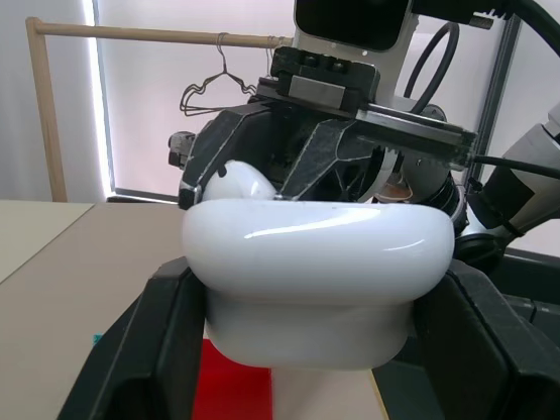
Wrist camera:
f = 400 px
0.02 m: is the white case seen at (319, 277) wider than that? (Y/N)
Y.
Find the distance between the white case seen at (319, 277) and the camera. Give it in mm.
75 mm.
